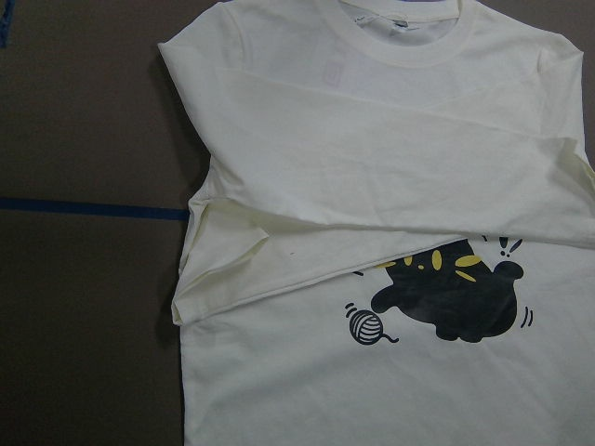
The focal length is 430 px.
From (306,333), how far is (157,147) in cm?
21.2

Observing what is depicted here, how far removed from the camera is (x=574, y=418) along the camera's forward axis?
41.3cm

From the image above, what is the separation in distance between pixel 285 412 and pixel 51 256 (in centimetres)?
22.9

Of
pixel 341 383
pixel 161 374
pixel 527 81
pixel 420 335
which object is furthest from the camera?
pixel 527 81

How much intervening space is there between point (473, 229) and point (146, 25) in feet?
1.25

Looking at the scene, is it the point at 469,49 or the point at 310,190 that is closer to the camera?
the point at 310,190

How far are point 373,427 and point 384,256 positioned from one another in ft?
0.49

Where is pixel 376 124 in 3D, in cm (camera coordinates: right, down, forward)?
(8.1, -10.5, 44.8)

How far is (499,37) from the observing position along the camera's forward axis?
1.697 feet

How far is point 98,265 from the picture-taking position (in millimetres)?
355

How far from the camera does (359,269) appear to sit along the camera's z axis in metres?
0.40

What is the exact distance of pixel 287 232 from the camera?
15.52 inches

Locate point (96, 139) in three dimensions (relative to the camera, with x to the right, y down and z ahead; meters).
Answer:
(-0.177, -0.075, 0.380)

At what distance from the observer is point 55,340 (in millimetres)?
334

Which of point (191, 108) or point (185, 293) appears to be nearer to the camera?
point (185, 293)

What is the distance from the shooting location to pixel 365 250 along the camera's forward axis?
407 millimetres

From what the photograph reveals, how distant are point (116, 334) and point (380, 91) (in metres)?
0.35

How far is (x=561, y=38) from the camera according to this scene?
0.54 meters

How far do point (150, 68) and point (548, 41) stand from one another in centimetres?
47.4

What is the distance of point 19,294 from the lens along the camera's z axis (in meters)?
0.34

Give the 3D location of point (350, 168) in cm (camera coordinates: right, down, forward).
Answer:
(5.2, -5.6, 42.8)

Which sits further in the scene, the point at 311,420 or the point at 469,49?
the point at 469,49

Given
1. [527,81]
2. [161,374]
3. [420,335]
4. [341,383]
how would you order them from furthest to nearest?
[527,81] > [420,335] > [341,383] > [161,374]
